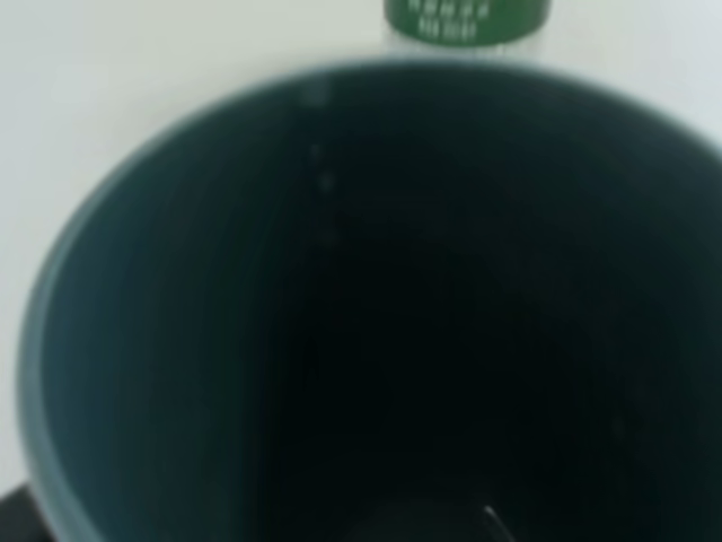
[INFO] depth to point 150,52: 26.7 cm
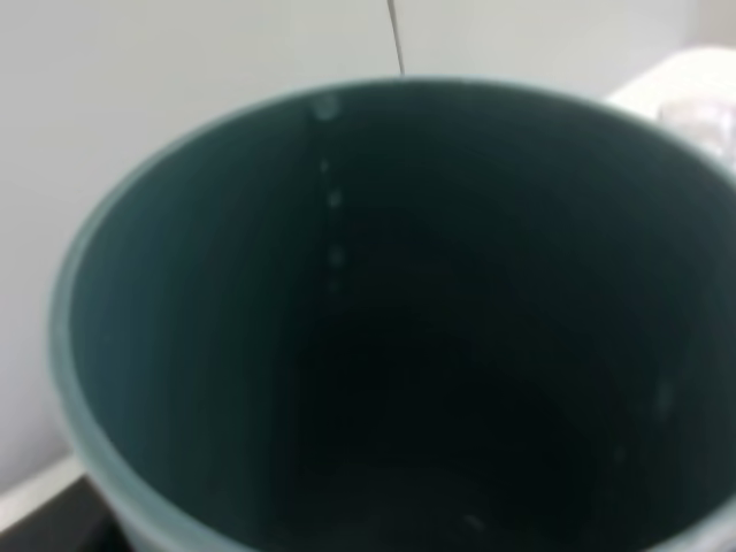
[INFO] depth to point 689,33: 78.5 cm
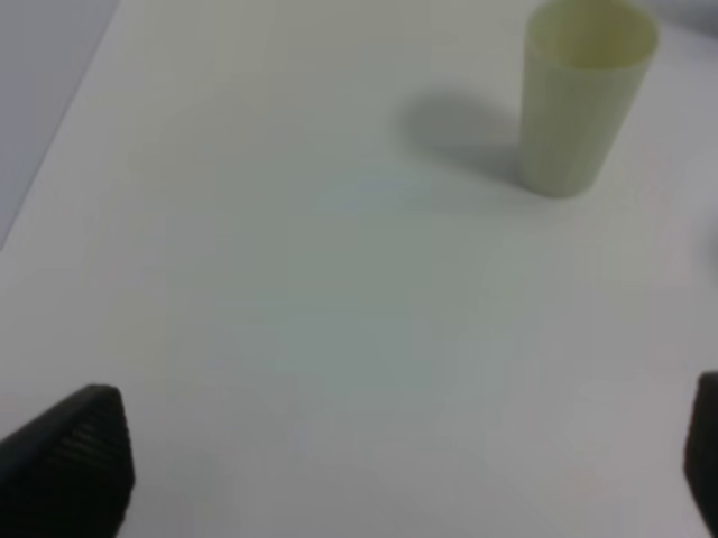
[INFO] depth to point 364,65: 55.5 cm
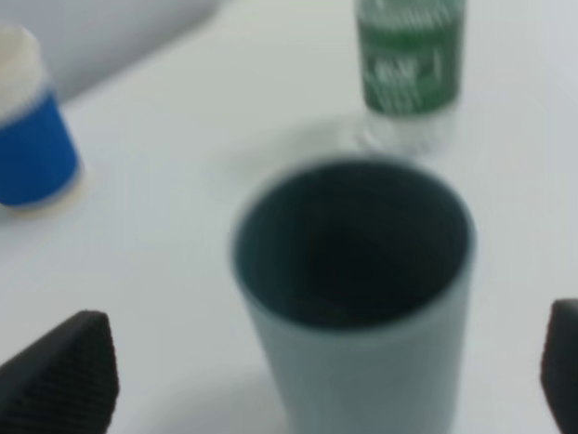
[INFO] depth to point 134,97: 46.9 cm
